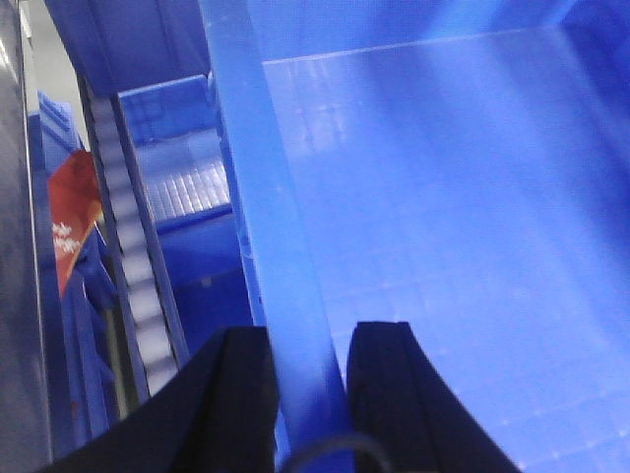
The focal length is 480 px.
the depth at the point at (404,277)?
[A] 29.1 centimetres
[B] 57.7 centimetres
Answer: [A]
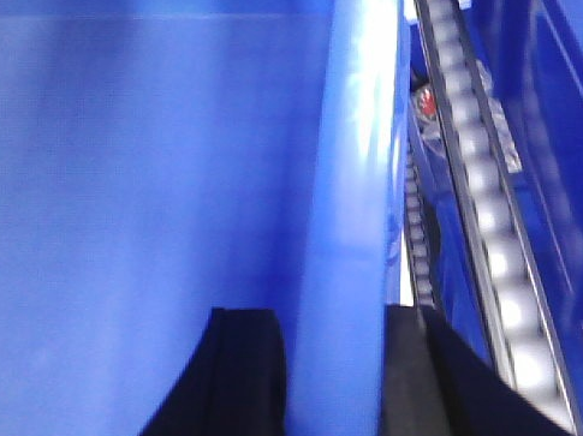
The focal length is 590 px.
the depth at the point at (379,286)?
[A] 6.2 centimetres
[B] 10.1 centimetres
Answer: [B]
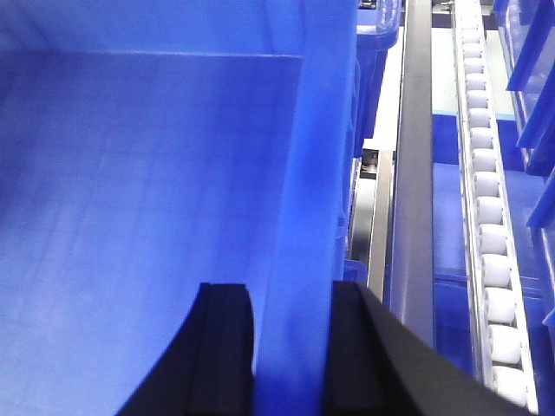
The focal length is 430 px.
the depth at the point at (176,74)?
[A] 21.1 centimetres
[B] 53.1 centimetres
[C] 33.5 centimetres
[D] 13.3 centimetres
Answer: [C]
